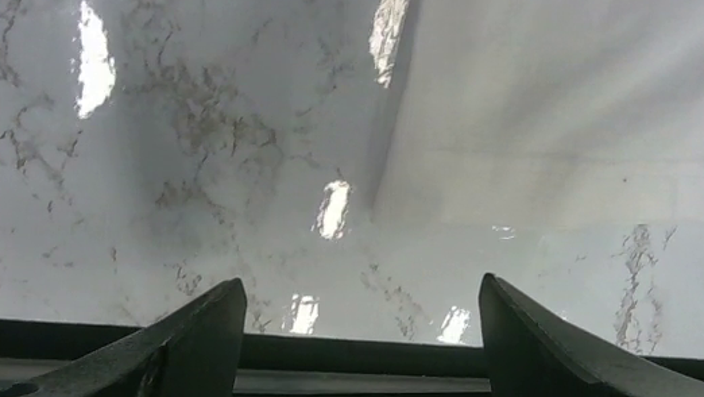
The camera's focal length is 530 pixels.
Q1. Give me the side offset to the white cloth at pixel (602, 77), measured from the fingertips. In cm, please.
A1. Maybe 7.5 centimeters to the right.

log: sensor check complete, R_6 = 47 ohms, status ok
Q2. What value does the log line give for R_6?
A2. 47 ohms

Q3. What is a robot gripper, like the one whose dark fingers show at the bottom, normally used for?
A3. It is used for grasping and holding objects.

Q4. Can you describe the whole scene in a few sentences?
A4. A glossy, pale surface with brownish-grey marble-like veining fills most of the view, with several bright reflections on it. A plain whitish sheet of cloth-like material lies across the upper right. Two dark gripper fingers reach in from the bottom, near a dark strip along the surface's edge.

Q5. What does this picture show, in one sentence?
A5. It shows a close view of a shiny marble-patterned surface partly covered by a plain whitish sheet, with two dark gripper fingers at the bottom edge.

